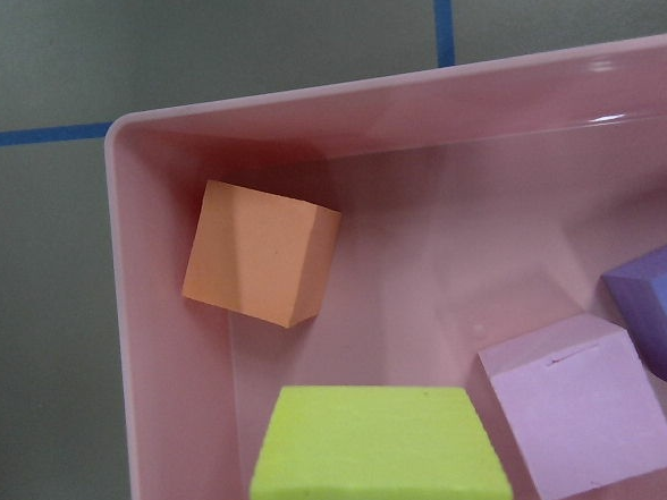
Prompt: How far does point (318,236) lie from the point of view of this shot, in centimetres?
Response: around 27.3 centimetres

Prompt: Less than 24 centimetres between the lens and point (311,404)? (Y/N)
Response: Y

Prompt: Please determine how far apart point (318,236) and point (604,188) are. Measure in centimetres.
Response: around 15.9 centimetres

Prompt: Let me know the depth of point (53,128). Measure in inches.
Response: around 14.2 inches

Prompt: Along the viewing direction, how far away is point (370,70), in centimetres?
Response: around 31.6 centimetres

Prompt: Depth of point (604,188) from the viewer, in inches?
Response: around 11.3 inches

